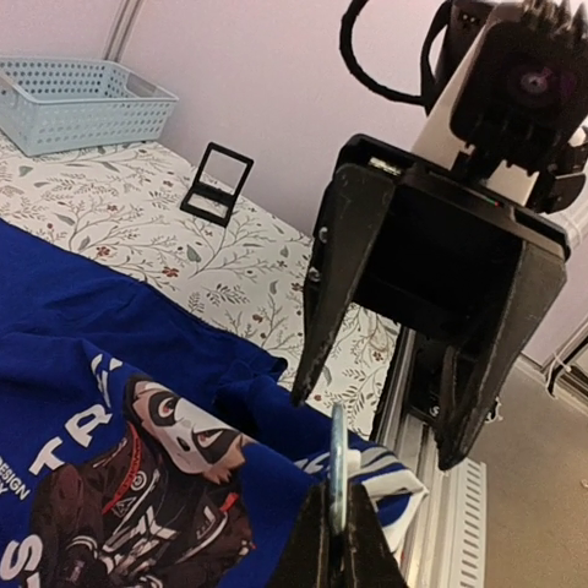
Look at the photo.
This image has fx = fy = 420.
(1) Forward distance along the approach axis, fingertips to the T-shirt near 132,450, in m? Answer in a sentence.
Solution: The along-axis distance from the fingertips to the T-shirt near 132,450 works out to 0.09m.
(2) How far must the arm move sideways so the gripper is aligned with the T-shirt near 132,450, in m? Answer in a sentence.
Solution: The side-to-side move that centers the gripper on the T-shirt near 132,450 is 0.12m to the left.
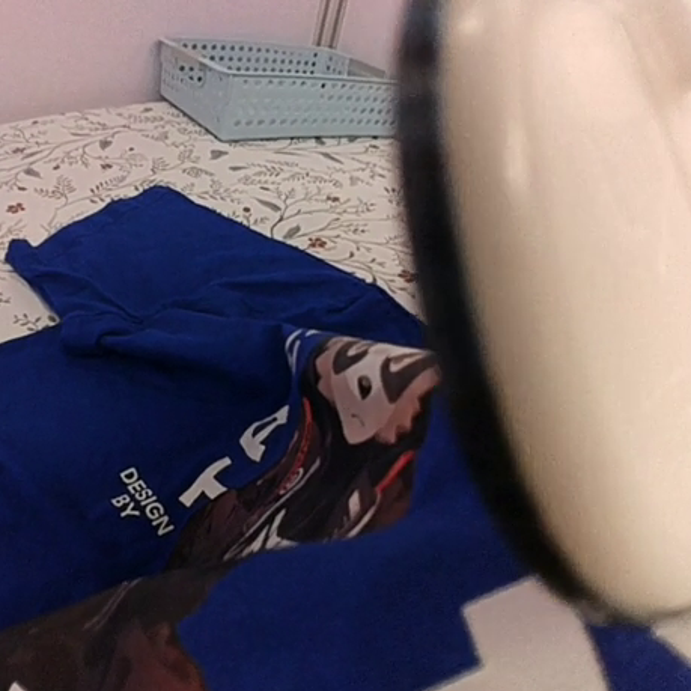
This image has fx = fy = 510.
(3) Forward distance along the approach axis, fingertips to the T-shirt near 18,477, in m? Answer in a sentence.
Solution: The along-axis distance from the fingertips to the T-shirt near 18,477 works out to 0.09m.
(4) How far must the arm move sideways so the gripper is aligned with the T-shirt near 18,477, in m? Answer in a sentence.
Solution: The side-to-side move that centers the gripper on the T-shirt near 18,477 is 0.12m to the left.
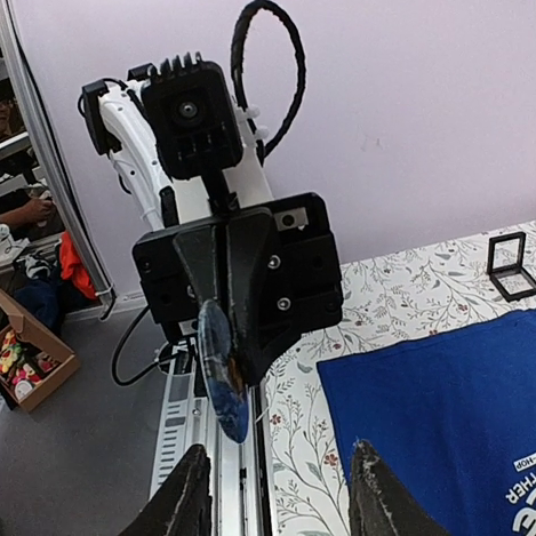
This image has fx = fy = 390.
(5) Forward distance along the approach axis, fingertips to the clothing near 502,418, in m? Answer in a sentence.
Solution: The along-axis distance from the fingertips to the clothing near 502,418 works out to 0.19m.
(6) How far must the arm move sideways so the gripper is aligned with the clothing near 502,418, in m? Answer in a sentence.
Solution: The side-to-side move that centers the gripper on the clothing near 502,418 is 0.26m to the right.
